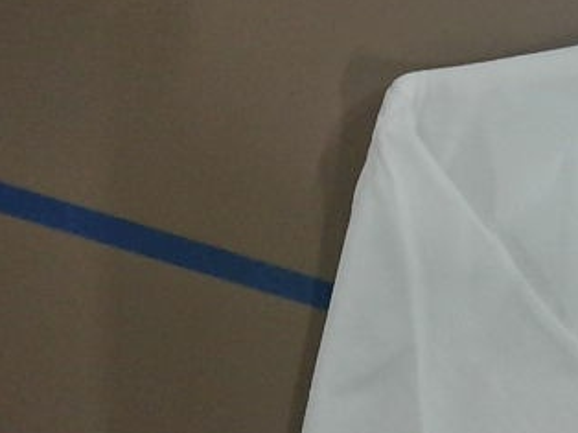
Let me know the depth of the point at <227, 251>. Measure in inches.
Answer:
~12.2 in.
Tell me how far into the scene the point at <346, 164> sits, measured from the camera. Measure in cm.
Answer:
~31.3 cm.
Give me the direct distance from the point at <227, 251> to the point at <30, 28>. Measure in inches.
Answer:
~4.1 in.
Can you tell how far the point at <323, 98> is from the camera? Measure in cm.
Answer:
~31.4 cm.
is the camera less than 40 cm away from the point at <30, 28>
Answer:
Yes.
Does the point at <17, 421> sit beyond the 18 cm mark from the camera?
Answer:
Yes.
